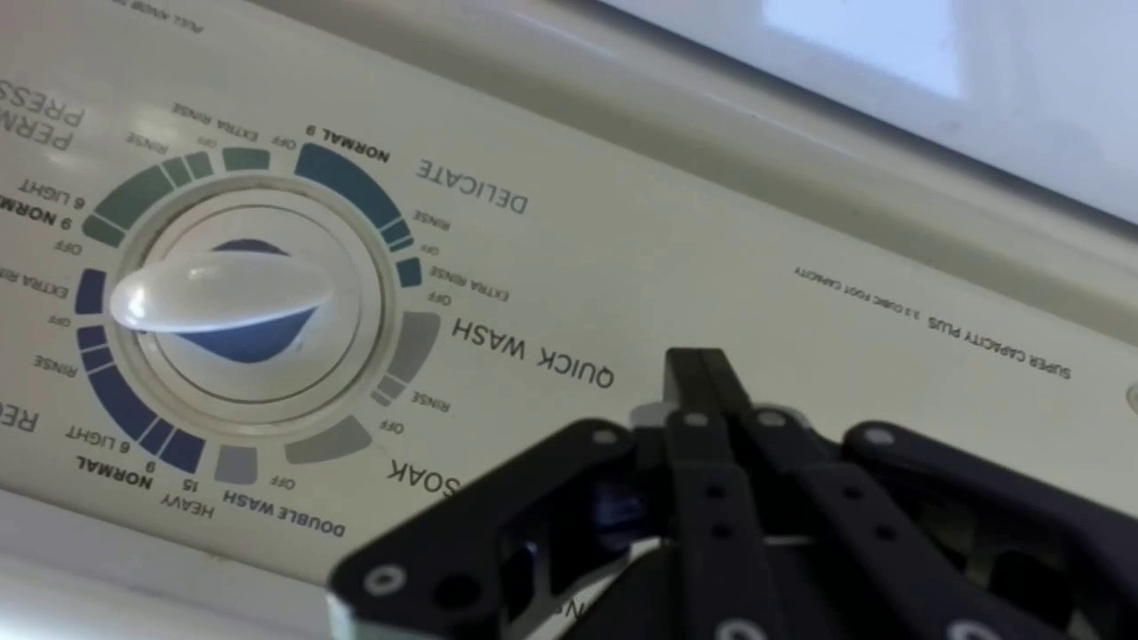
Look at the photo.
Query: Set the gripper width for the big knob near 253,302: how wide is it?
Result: 0.018 m.
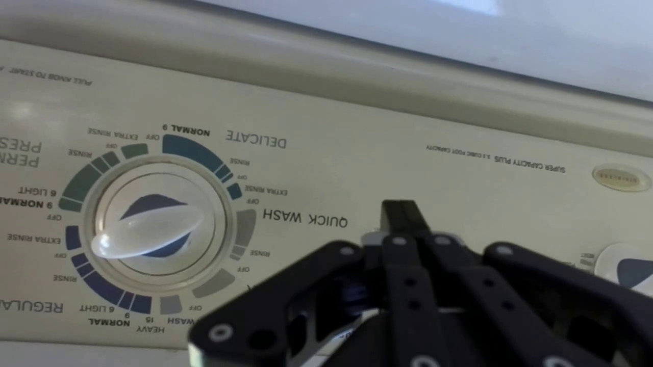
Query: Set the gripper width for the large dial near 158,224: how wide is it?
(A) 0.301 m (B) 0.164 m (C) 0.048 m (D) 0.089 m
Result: (D) 0.089 m
